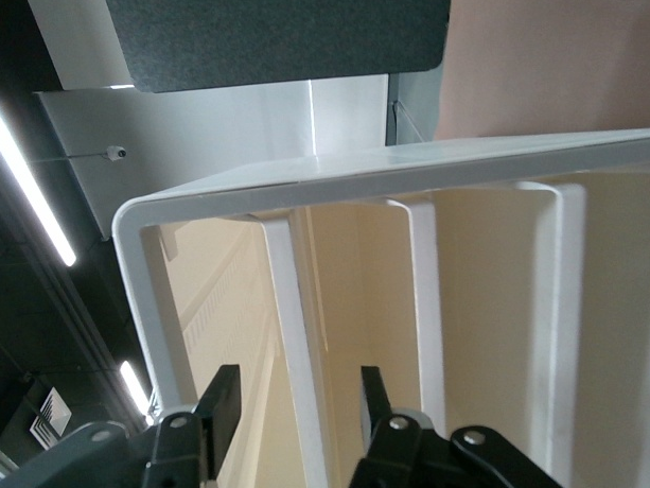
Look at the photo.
300 millimeters: is the drawer at pixel x=300, y=347 farther than that from the camera? (yes/no) No
How far does the camera sit from the spot at x=364, y=194 in millimetres? 177
Please report how much more distance separates the camera from the spot at x=552, y=48 than from the spot at x=165, y=327. Answer in millimetres. 146
So how far away from us is the spot at x=578, y=373 in this picture in millimetres? 211
Please compute the straight-line distance between the spot at x=552, y=48 and the drawer at pixel x=300, y=347. Answer in millimetres. 324
Next, the distance between the spot at x=165, y=327 and the spot at x=321, y=372. Answer in millimetres. 81
